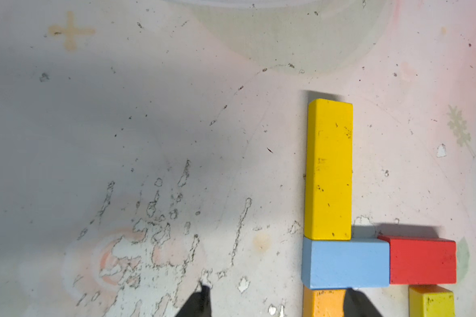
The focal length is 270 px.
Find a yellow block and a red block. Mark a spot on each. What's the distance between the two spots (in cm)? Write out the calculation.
Yellow block: at (329, 139), depth ≈ 18.9 cm
Red block: at (423, 259), depth ≈ 19.9 cm
Offset across the image ≈ 10.9 cm
Depth offset = 19.9 - 18.9 = 1.0 cm
Distance = sqrt(offset across the image^2 + depth offset^2) = sqrt(10.9^2 + 1.0^2) = 10.9 cm
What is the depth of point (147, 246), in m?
0.163
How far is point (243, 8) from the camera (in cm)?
19.7
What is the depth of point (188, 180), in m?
0.174
